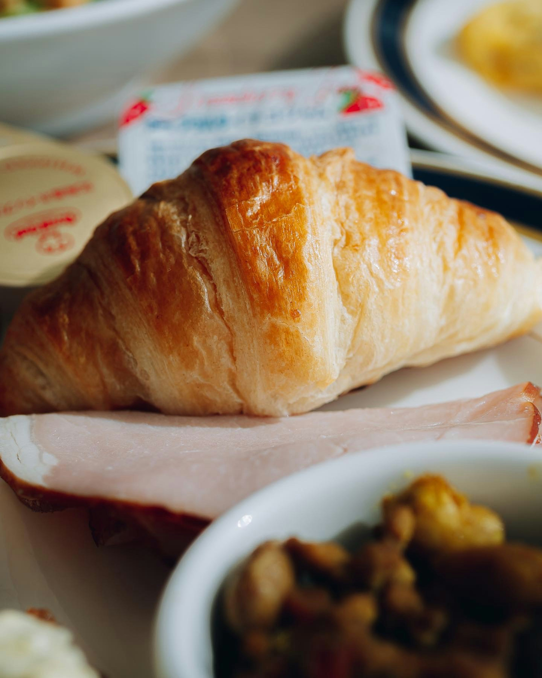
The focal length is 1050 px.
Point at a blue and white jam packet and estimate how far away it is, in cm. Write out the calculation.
Pixel: (263, 119)
Endpoints: (118, 133), (399, 110)
Span in the image = √((399 − 118)² + (133 − 110)²) = 282 px
True span ≈ 5.3 cm
Depth = focal length × true span / span in the image = 1050 × 5.3 / 282 = 19.7 cm
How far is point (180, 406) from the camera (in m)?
0.153
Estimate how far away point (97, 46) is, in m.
0.205
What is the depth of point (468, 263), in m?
0.158
